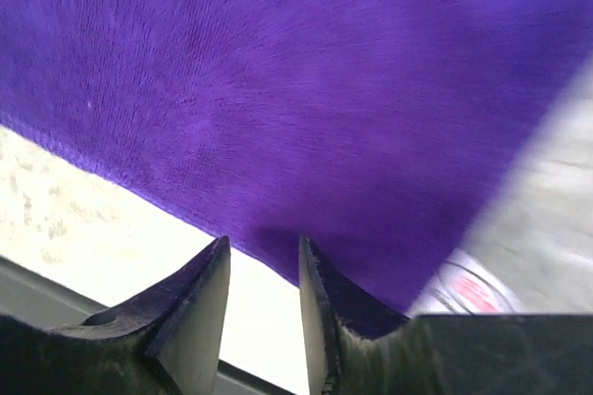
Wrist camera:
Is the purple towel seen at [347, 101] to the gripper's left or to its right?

right

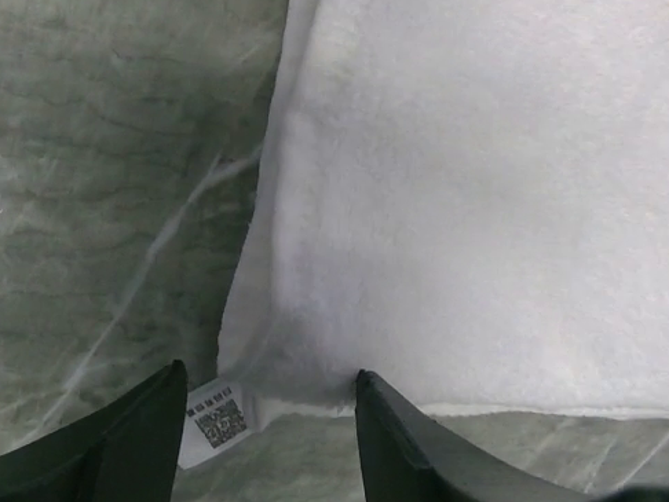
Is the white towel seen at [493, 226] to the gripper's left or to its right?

right

